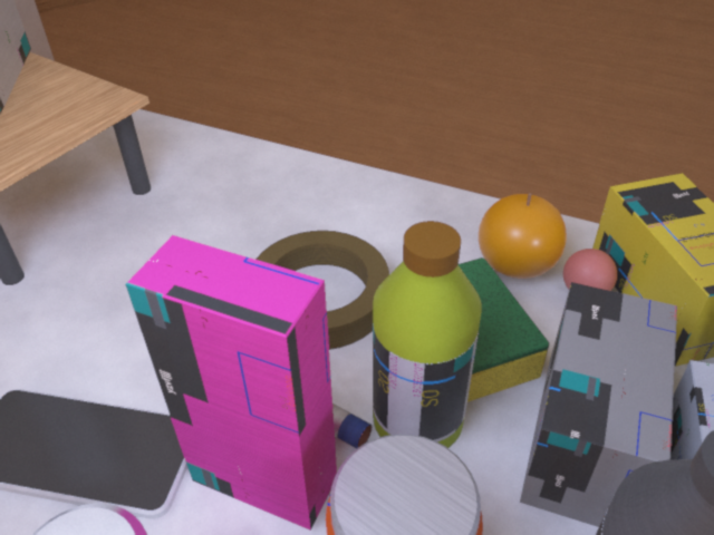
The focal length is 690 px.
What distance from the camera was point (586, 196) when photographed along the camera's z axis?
1937mm

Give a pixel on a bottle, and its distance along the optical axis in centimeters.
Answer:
(424,338), 36.9 centimeters

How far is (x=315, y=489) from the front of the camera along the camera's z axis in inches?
15.54

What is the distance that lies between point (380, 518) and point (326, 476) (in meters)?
0.101

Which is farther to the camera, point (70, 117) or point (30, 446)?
point (70, 117)

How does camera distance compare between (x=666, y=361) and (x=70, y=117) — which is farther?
(x=70, y=117)

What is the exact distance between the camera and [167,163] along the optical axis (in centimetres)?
69.1

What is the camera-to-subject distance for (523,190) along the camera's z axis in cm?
196.4

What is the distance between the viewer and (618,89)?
236.8cm

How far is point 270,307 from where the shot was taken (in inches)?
11.94

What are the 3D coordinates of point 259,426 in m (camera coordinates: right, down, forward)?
(-0.050, 0.081, 0.352)

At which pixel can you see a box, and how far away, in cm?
(665, 253), 48.2 cm

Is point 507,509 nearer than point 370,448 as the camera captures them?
No

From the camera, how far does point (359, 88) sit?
94.45 inches

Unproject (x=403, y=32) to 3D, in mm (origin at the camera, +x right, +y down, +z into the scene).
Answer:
(181, -919, 2715)

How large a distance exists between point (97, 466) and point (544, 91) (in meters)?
2.212

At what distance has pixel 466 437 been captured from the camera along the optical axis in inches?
17.94

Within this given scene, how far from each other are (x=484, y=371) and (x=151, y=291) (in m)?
0.236

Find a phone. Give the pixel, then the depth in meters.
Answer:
(89, 453), 0.442 meters

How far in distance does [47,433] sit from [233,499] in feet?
0.440
